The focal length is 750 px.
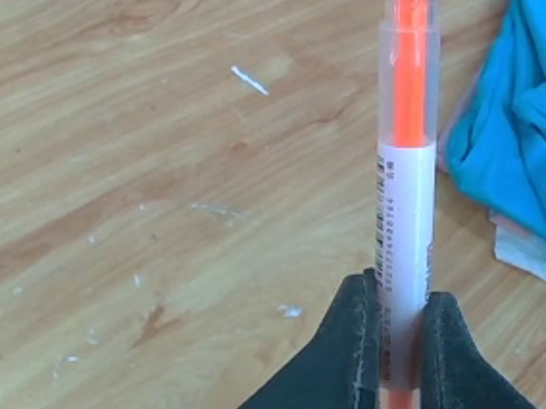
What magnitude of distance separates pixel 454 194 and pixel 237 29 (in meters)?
0.164

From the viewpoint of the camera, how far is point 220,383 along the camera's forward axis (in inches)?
13.80

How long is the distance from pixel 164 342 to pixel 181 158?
0.102 metres

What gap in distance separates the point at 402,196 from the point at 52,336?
0.854 feet

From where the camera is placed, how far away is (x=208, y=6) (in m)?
0.467

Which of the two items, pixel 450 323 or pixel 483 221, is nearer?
pixel 450 323

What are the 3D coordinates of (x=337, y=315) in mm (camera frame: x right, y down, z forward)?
(11, 18, 122)

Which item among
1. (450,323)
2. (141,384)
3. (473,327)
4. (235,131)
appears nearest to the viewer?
(450,323)

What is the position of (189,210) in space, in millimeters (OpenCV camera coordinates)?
(-41, 3, 394)

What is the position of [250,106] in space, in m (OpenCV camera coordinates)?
(-0.011, -0.055, 0.434)

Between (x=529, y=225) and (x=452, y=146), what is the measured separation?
63 mm

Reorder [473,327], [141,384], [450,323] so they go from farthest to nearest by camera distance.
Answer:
[473,327], [141,384], [450,323]

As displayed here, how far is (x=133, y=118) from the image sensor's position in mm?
415

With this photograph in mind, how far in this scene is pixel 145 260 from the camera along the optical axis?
375 millimetres

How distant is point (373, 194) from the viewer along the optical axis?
420mm

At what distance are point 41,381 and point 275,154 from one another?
0.165 metres

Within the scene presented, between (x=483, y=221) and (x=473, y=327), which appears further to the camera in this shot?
(x=483, y=221)

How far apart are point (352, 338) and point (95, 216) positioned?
287mm

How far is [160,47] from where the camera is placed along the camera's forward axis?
0.444 metres

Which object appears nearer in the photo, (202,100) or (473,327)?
(473,327)

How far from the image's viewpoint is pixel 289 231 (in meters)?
0.398

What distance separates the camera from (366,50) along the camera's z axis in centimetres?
47.6

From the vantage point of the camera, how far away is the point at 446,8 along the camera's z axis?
513 millimetres
